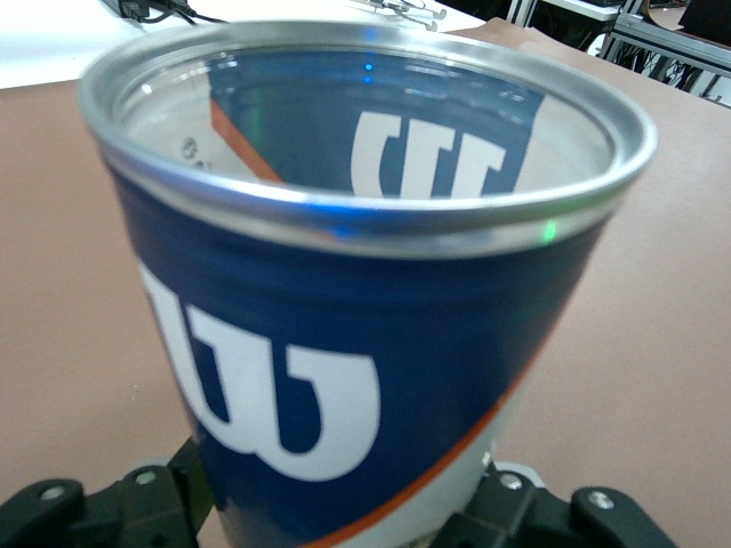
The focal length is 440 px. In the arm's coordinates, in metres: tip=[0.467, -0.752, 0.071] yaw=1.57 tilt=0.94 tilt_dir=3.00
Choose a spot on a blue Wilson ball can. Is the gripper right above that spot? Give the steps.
Blue Wilson ball can: at (367, 208)
Where the gripper would land: (324, 517)
Offset right in the picture ~ -0.010 m (as if seen from straight overhead; perspective puts the point's pixel right of the landing spot)
Offset up in the picture ~ -0.030 m (as if seen from straight overhead; perspective puts the point's pixel above the landing spot)
Picture right, in the arm's axes = (cos(yaw), sin(yaw)) = (cos(1.57), sin(1.57)) = (0.001, 1.000)
Picture up, in the arm's axes = (-sin(yaw), cos(yaw)) = (-1.000, 0.001)
Move = offset right * picture right + offset up * picture up = -0.010 * (0.001, 1.000) + (-0.030) * (-1.000, 0.001) = (0.030, -0.010) m
New position = tip + move = (0.467, -0.752) + (0.030, -0.010) = (0.497, -0.762) m
Length of the move = sqrt(0.030**2 + (-0.010)**2) = 0.032 m
Lined up (within 0.02 m)? 0.032 >= 0.02, so no
